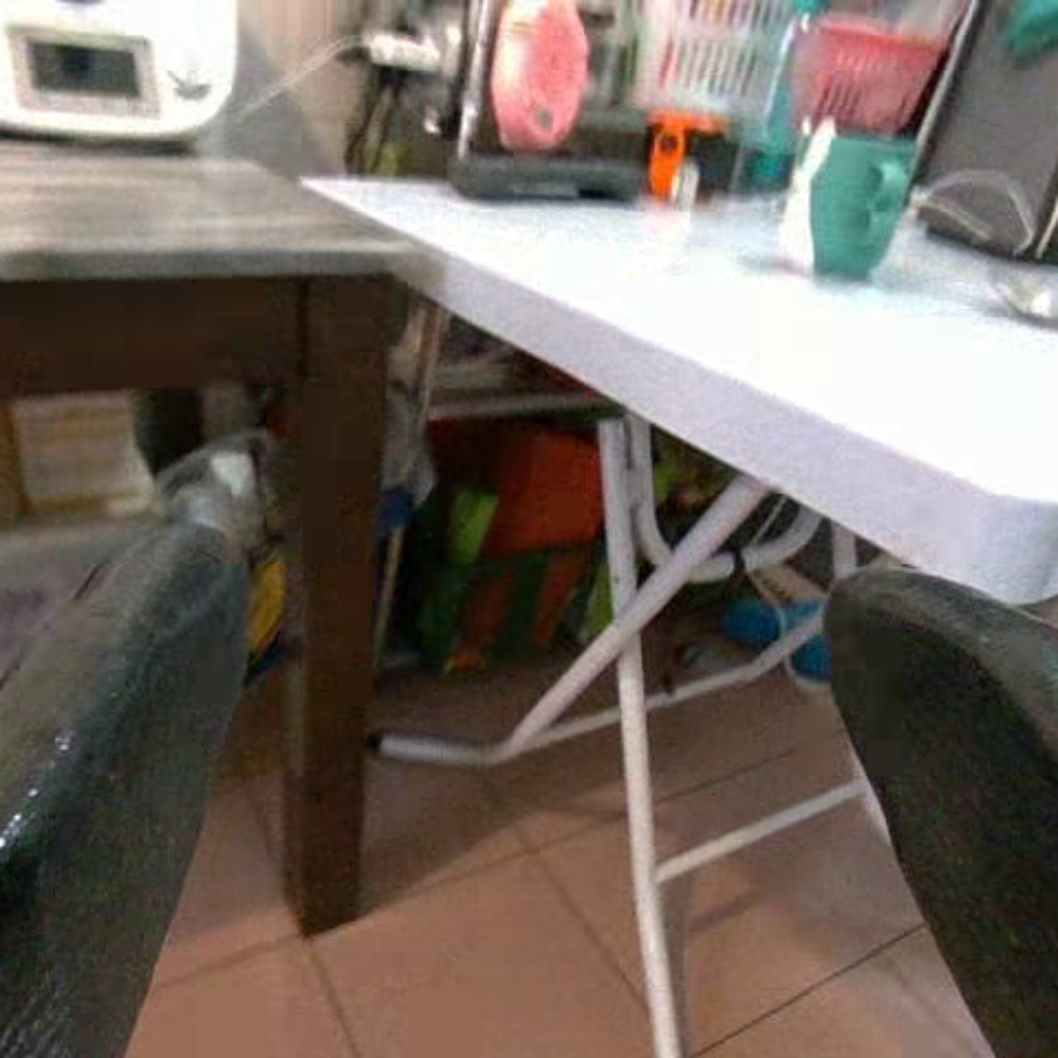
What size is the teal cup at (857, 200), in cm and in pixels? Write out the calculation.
Real size ≈ 8.7 cm
Opposite edges: (844, 277), (869, 140)
Apparent size = sqrt((869 - 844)^2 + (277 - 140)^2) = 139 px
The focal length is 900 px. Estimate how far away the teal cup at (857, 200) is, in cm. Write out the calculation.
Distance = focal length * real size / apparent size = 900 * 8.7 / 139 = 56.3 cm
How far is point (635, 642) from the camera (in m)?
0.833
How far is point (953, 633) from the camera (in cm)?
7.9
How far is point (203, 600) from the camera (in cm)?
8.5
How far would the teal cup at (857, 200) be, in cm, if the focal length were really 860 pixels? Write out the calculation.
Distance = focal length * real size / apparent size = 860 * 8.7 / 139 = 53.8 cm
